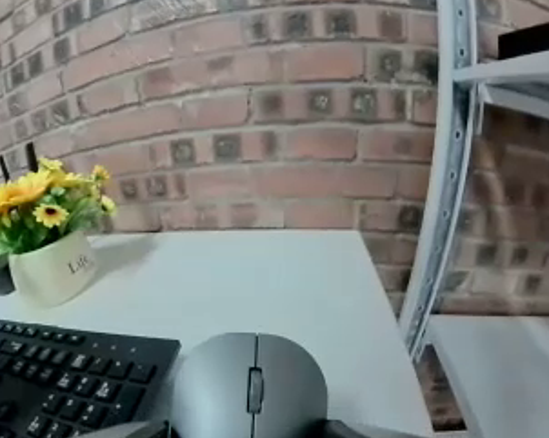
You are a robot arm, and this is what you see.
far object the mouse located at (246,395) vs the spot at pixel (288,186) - The spot at pixel (288,186)
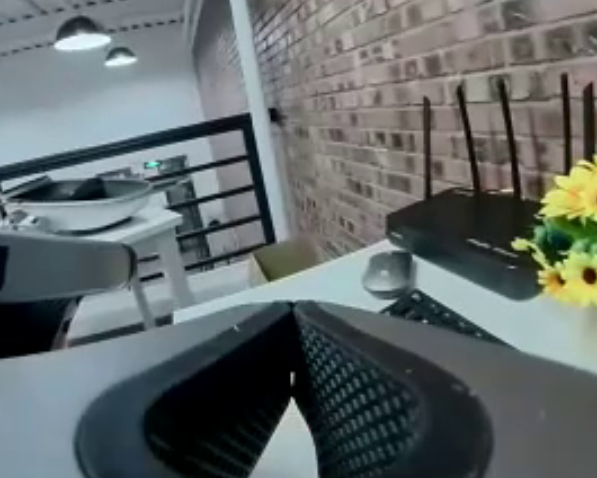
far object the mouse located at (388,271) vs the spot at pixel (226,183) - The spot at pixel (226,183)
